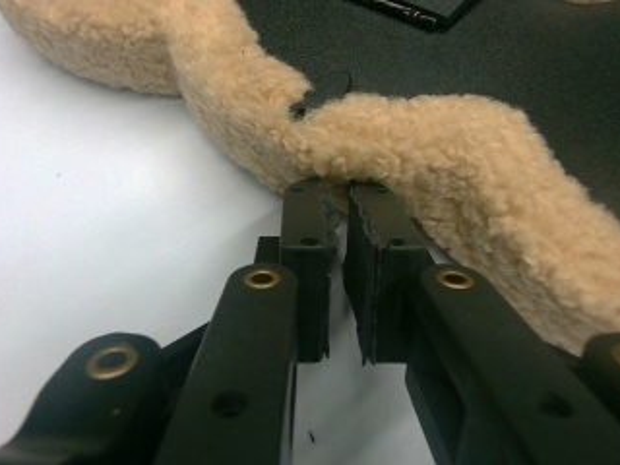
[INFO] the surface at column 436, row 411 z-depth: 6.7cm
[INFO] farther of the surface at column 601, row 150 and the surface at column 369, row 35: The surface at column 369, row 35
[INFO] depth reading for the surface at column 464, row 148: 9.3cm
[INFO] shallower of the surface at column 403, row 402 and the surface at column 90, row 86: The surface at column 403, row 402
